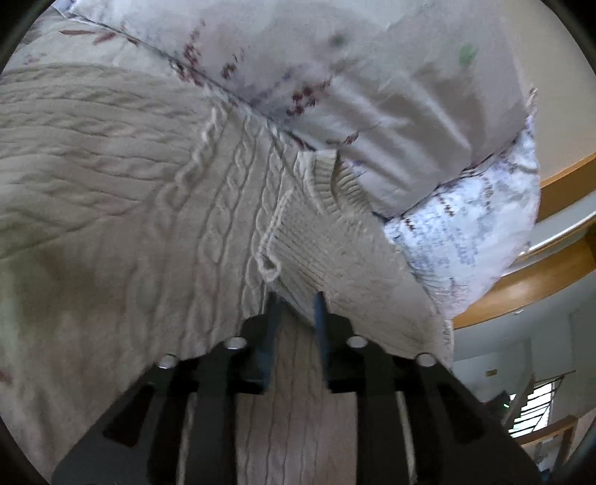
Query: The surface at [300, 131] or the surface at [455, 209], farther from camera?
Options: the surface at [455, 209] | the surface at [300, 131]
Result: the surface at [455, 209]
Query: Depth-wise, which is further back, the surface at [260, 222] or the surface at [428, 168]?
Options: the surface at [428, 168] | the surface at [260, 222]
Result: the surface at [428, 168]
Query: Distance of the surface at [452, 277] from the lens?
Options: 704 mm | 336 mm
Result: 336 mm
Query: Camera-to-surface at [452, 342] range?
Options: 980 mm | 3450 mm | 522 mm | 1838 mm
Result: 522 mm
Query: how far away is the surface at [180, 254] from the camera in this shot
Options: 46 mm | 202 mm | 97 mm
Result: 97 mm
Query: Please determine how far apart the surface at [455, 209] and the surface at [180, 254] are.
Options: 339 mm | 541 mm
Result: 339 mm
